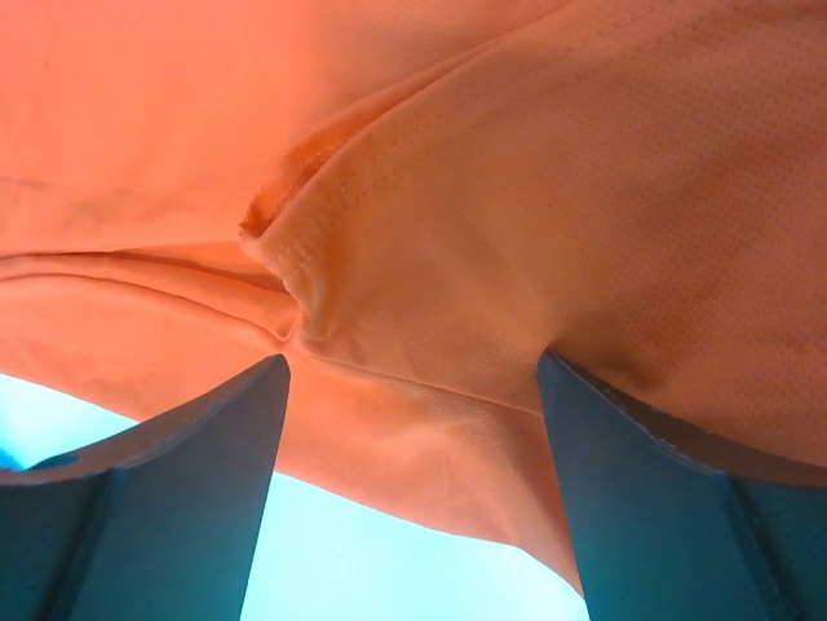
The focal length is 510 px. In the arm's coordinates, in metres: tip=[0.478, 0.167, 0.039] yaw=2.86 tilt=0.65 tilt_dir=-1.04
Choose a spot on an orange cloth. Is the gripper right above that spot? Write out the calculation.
Orange cloth: at (467, 186)
Spot straight below the gripper: (442, 346)
Error right in the picture: about 0.005 m
Error up in the picture: about 0.051 m
Picture right, in the arm's axes = (cos(yaw), sin(yaw)) = (cos(2.86), sin(2.86)) = (-0.961, 0.278)
Picture up, in the arm's axes = (-sin(yaw), cos(yaw)) = (-0.278, -0.961)
Move = error right * picture right + error up * picture up = 0.005 * (-0.961, 0.278) + 0.051 * (-0.278, -0.961) = (-0.019, -0.048) m
Target = tip + move = (0.478, 0.167) + (-0.019, -0.048) = (0.459, 0.119) m
Length of the move = sqrt((-0.019)^2 + (-0.048)^2) = 0.052 m
Lined up (within 0.02 m)? 0.052 >= 0.02, so no
